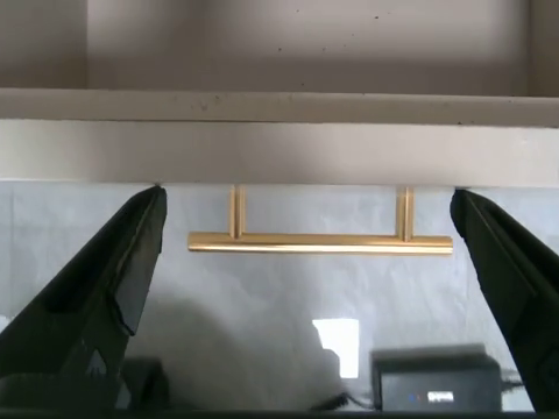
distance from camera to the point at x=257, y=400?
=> 652mm
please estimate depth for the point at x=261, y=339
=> 644mm
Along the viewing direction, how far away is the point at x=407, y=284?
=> 625mm
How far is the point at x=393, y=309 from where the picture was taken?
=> 631mm
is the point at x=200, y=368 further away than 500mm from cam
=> Yes
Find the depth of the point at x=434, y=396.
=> 610mm
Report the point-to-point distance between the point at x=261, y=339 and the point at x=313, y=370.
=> 106mm
